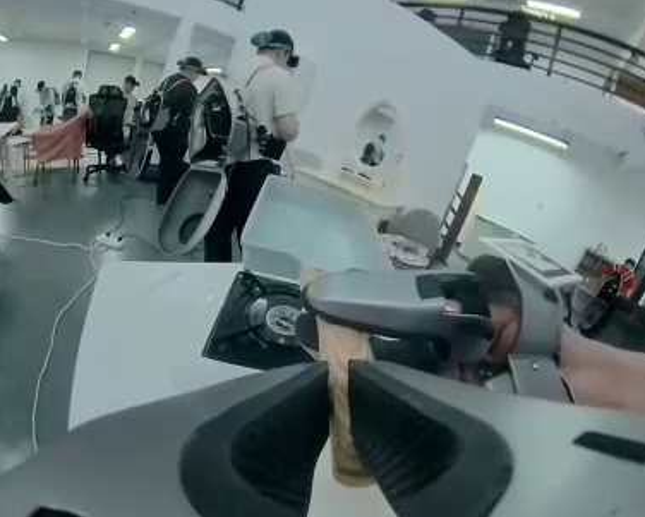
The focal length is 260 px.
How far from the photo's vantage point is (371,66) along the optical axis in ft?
6.84

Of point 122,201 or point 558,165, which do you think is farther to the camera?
point 558,165

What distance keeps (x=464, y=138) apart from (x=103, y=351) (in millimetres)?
2409

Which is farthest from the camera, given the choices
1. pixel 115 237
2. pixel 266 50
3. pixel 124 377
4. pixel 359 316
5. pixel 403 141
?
pixel 403 141

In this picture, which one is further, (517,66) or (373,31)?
(517,66)

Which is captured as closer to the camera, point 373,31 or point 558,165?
point 373,31

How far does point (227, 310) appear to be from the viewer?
40.8cm

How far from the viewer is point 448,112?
1.84 metres

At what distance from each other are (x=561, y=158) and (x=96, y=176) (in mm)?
6909

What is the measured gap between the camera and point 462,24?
108.71 inches

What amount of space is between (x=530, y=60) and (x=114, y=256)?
17.540ft

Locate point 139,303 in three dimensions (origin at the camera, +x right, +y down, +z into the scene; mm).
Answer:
(-354, 90, 446)

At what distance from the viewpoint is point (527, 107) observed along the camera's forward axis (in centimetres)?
300.1

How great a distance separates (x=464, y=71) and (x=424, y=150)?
2.500 feet

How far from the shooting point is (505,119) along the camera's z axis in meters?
3.36

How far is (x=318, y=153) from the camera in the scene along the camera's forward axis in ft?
8.78

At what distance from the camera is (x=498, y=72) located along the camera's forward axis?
2.80m

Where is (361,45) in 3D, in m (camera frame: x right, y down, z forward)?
(0.368, -2.105, 2.079)

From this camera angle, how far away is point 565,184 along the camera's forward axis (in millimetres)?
3178

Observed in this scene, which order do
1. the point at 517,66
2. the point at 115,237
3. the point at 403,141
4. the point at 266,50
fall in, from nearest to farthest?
the point at 266,50
the point at 115,237
the point at 403,141
the point at 517,66

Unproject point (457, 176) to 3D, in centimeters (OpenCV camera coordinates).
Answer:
(112.7, -68.3, 194.6)

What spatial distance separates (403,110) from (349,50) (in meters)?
0.93

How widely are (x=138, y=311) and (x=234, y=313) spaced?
203mm
